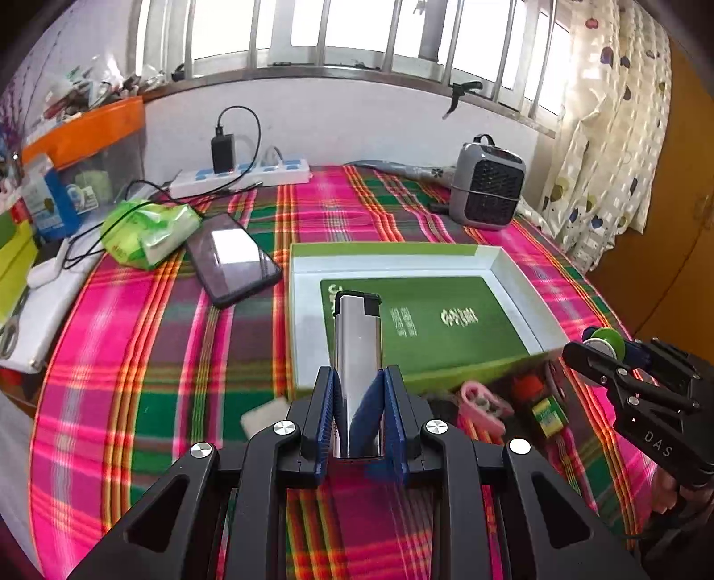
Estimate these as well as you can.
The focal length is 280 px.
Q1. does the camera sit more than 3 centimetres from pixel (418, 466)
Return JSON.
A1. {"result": true}

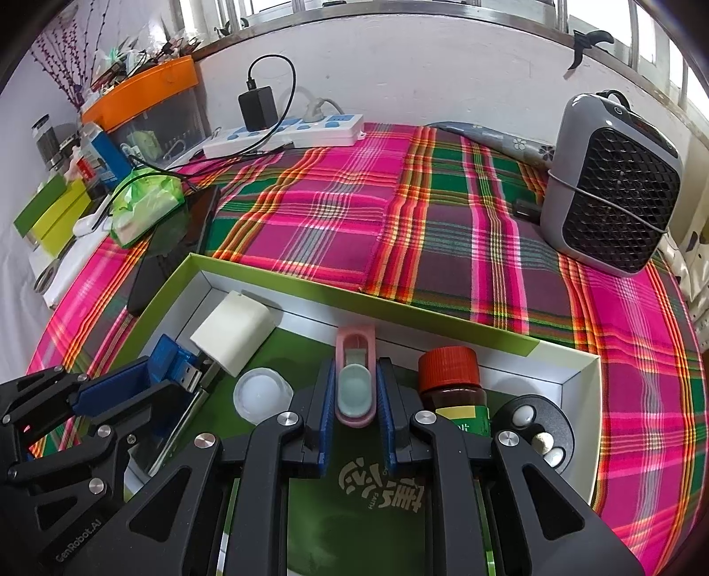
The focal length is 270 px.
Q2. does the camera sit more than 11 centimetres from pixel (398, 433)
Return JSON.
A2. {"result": false}

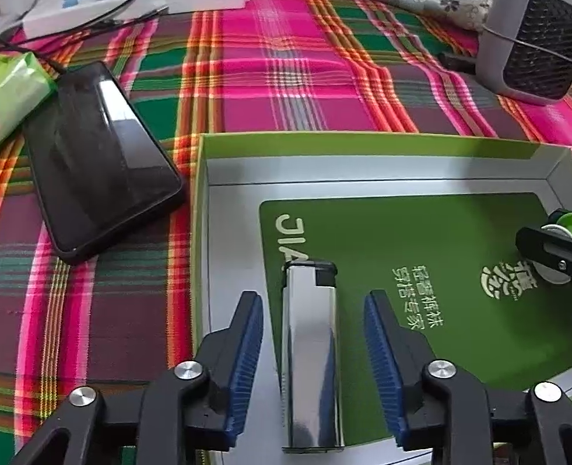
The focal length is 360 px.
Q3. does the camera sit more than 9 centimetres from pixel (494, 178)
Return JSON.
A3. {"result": true}

